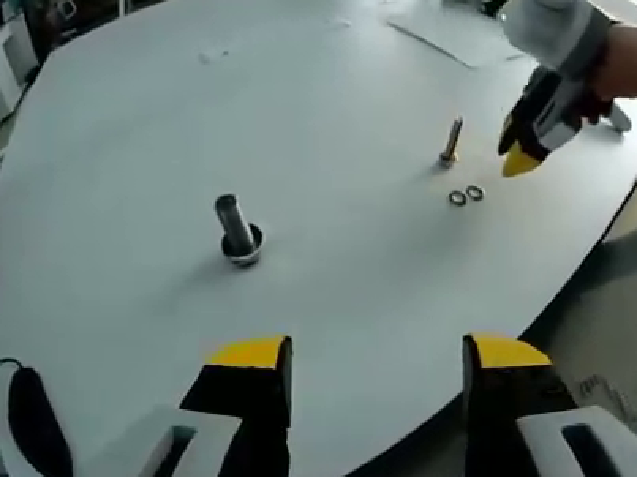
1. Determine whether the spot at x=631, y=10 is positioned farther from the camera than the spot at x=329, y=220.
Yes.
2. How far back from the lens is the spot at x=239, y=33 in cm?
The spot at x=239, y=33 sits 56.5 cm from the camera.
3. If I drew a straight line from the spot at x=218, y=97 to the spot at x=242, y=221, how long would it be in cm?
The Euclidean distance from the spot at x=218, y=97 to the spot at x=242, y=221 measures 27.0 cm.
